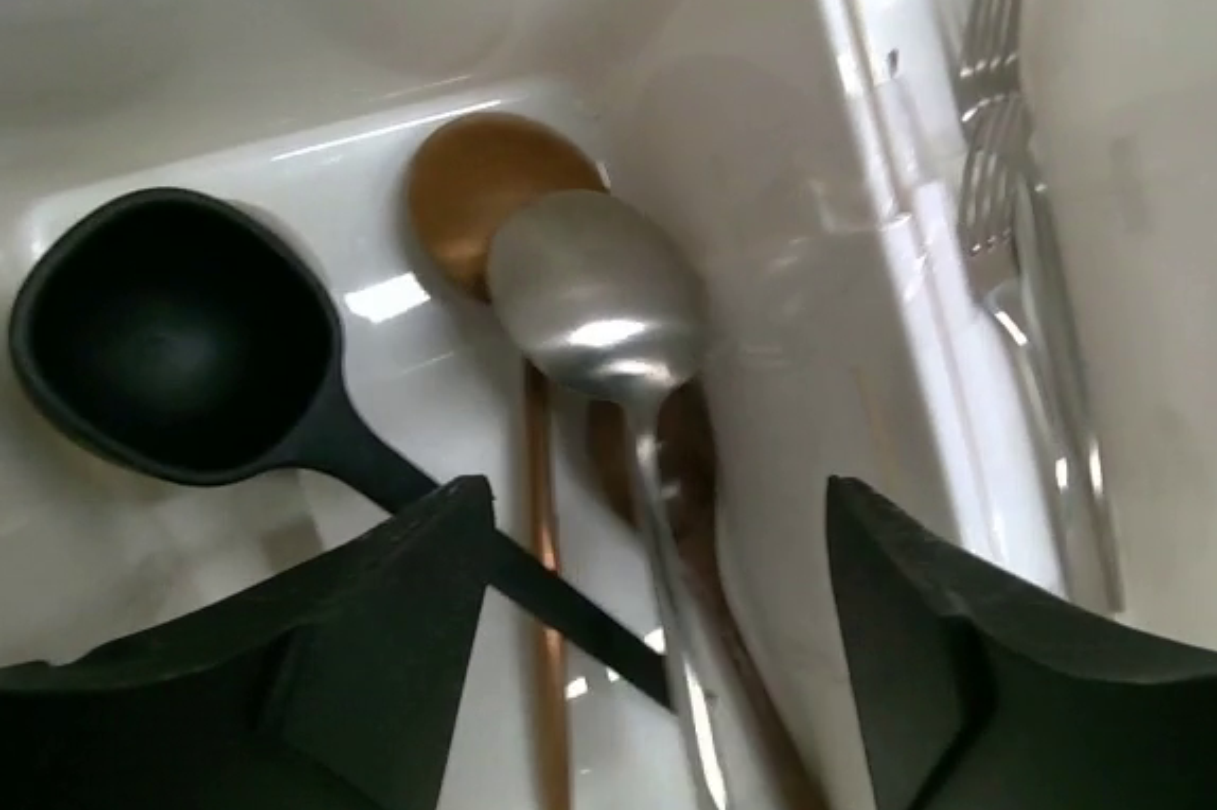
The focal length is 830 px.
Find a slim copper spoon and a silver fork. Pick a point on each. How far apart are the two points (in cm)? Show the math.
Slim copper spoon: at (482, 168), depth ~ 18.1 cm
Silver fork: at (1006, 223), depth ~ 26.3 cm
Difference in the image plane ~ 14.6 cm
Depth difference = 26.3 - 18.1 = 8.2 cm
Distance = sqrt(difference in the image plane**2 + depth difference**2) = sqrt(14.6**2 + 8.2**2) = 16.7 cm
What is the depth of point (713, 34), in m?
0.145
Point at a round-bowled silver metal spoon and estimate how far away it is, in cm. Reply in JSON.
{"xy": [601, 302], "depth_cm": 17.7}
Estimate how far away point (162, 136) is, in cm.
15.1
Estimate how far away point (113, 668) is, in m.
0.067
